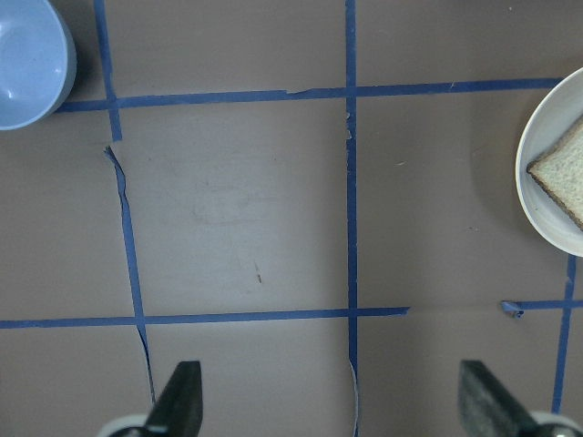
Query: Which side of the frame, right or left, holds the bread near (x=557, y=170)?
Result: right
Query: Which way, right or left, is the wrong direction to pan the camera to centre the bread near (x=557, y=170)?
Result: left
